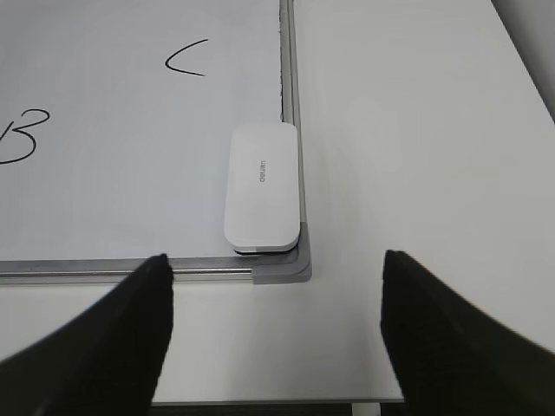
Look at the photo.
pixel of the eraser ... (262, 187)
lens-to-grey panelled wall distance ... Not visible
depth of the spot at pixel (244, 389) ... 29.7 centimeters
